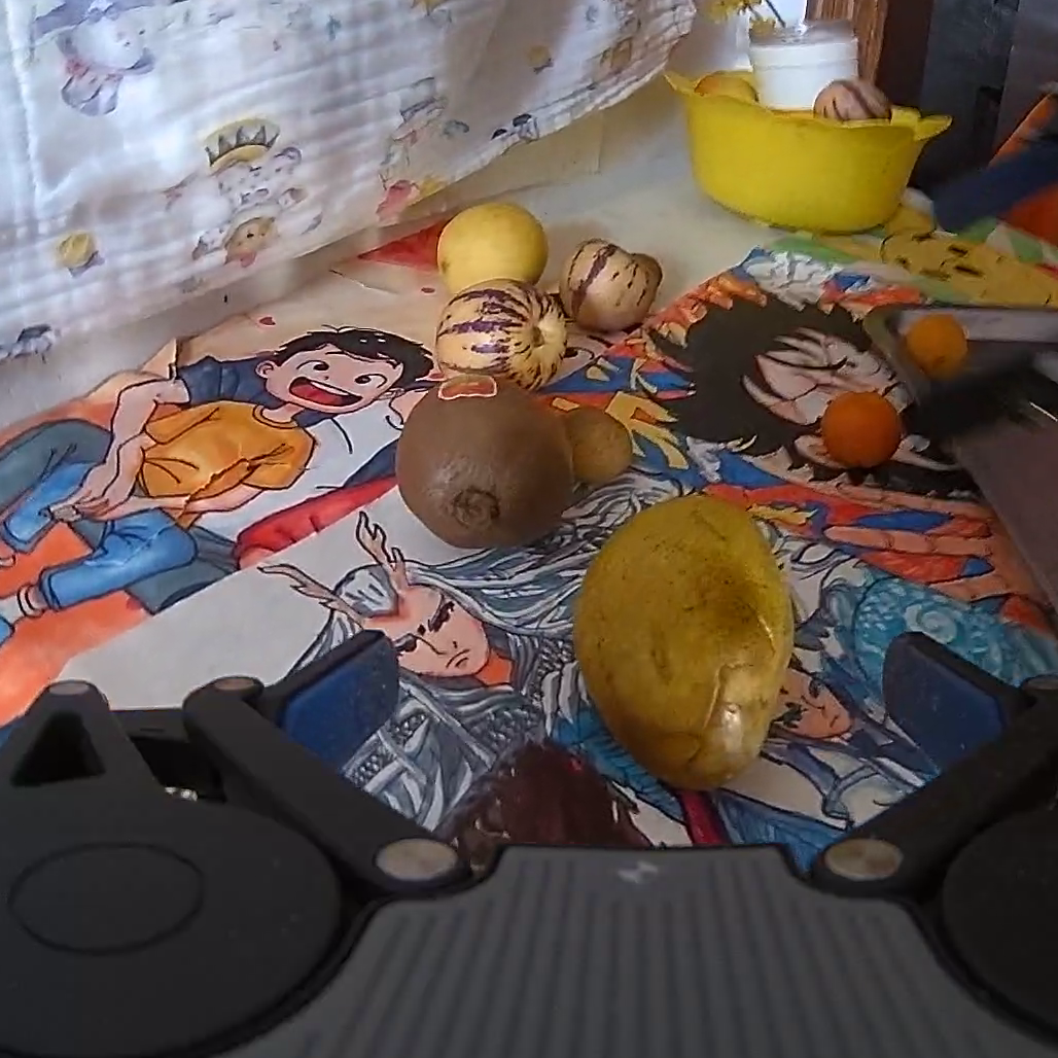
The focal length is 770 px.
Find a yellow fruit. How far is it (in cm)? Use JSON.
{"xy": [682, 604], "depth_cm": 16.5}
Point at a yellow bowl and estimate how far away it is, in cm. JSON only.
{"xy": [785, 168], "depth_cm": 50.5}
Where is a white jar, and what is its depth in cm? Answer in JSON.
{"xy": [797, 61], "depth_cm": 48.6}
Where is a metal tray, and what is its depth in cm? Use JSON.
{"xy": [1054, 488], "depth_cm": 30.2}
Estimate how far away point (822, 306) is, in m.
0.45
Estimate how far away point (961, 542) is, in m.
0.27
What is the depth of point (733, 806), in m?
0.17
